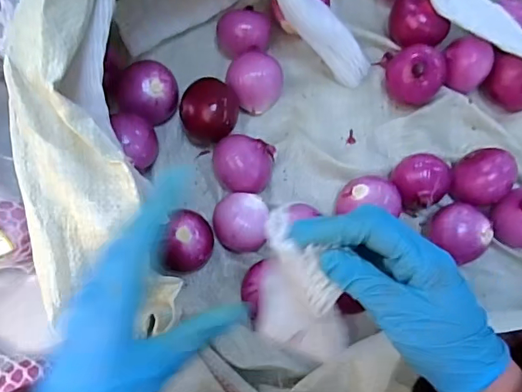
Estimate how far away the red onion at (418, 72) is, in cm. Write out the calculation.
Edges: (415, 44), (415, 108)
Real span ≈ 7.5 cm
Span in pixels = 108 - 44 = 64 px
Focal length ≈ 470 px
Distance = focal length · real span / span in pixels = 470 · 7.5 / 64 = 55.1 cm
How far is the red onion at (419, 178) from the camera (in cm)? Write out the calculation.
Edges: (389, 178), (451, 178)
Real span ≈ 7.1 cm
Span in pixels = 451 - 389 = 62 px
Distance = focal length · real span / span in pixels = 470 · 7.1 / 62 = 53.8 cm
